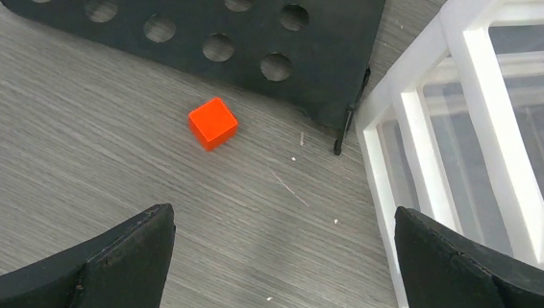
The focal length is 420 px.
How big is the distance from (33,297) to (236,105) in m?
0.253

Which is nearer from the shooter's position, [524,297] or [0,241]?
[524,297]

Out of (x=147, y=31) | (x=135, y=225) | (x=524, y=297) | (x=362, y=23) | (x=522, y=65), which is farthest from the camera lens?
(x=362, y=23)

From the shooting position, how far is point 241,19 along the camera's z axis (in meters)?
0.329

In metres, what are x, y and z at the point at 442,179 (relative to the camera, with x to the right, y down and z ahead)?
(0.099, 0.015, 0.236)

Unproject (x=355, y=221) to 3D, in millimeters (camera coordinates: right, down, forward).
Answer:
(61, 50, 303)

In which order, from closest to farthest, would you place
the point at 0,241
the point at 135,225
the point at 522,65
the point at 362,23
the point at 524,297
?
the point at 524,297, the point at 135,225, the point at 0,241, the point at 522,65, the point at 362,23

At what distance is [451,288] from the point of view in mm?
95

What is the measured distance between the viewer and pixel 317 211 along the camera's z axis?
300 millimetres

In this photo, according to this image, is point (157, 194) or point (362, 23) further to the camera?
point (362, 23)

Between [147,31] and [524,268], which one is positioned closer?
[524,268]

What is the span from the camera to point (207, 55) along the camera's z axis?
320 mm

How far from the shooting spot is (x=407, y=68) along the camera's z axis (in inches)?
9.68

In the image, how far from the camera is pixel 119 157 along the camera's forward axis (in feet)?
0.953

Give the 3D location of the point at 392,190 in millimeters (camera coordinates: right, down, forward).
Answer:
(90, 27, 305)

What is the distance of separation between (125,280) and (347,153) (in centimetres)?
23.4

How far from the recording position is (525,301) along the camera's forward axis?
2.56 inches

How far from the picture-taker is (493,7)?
0.177 metres

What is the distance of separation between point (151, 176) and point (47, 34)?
0.132 meters

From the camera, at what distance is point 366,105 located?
30.5cm

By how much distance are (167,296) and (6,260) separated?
101 mm

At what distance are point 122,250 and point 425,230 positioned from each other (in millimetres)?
81

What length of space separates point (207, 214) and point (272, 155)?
6.4 cm
